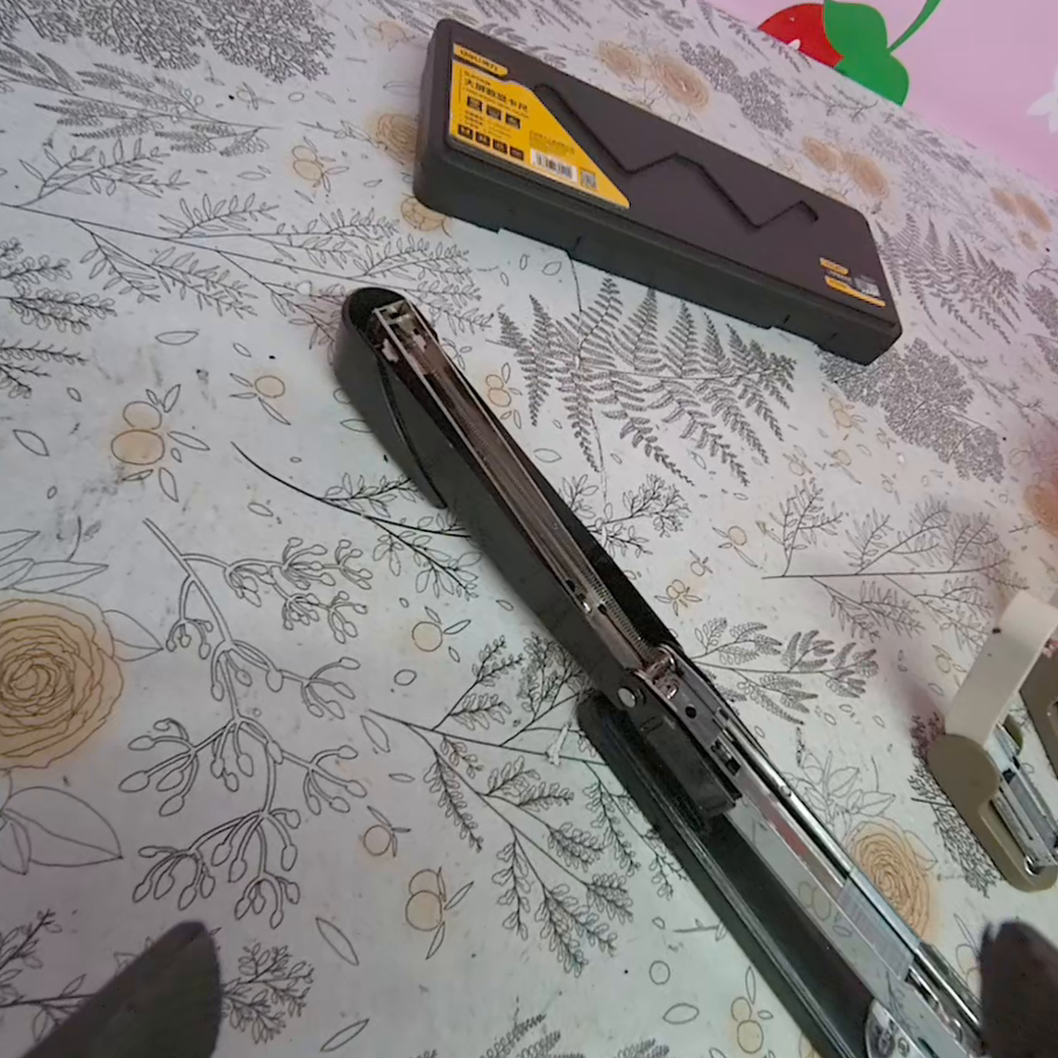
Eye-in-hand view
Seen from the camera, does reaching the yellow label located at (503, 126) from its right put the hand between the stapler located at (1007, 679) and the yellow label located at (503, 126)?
yes
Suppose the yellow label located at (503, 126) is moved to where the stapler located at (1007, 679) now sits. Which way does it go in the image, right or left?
right
